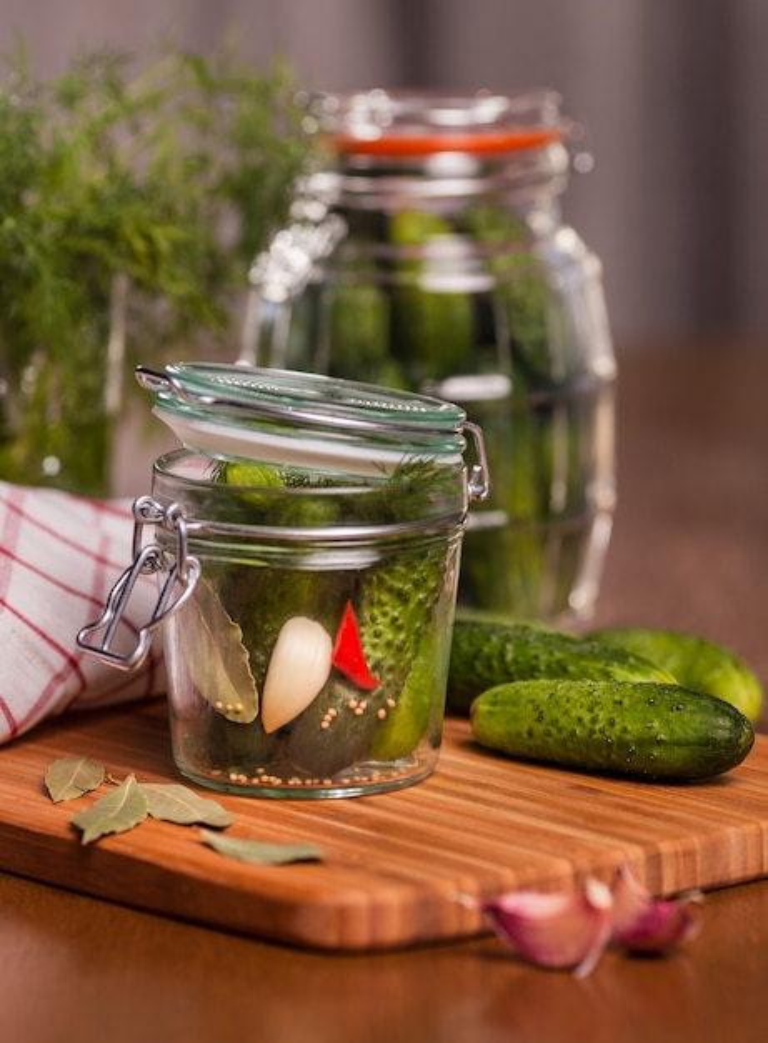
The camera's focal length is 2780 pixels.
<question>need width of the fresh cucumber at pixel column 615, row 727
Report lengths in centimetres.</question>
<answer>2.9 cm</answer>
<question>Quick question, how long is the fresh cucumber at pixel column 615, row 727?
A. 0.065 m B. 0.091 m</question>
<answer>B. 0.091 m</answer>
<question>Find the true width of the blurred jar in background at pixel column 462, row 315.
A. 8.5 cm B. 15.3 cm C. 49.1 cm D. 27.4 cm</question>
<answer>B. 15.3 cm</answer>
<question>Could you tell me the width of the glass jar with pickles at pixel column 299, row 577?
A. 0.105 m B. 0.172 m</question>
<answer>A. 0.105 m</answer>
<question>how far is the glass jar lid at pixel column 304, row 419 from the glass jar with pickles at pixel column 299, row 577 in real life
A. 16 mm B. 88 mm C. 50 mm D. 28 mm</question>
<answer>C. 50 mm</answer>
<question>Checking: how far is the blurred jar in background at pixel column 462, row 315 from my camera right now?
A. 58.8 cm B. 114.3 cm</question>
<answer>B. 114.3 cm</answer>
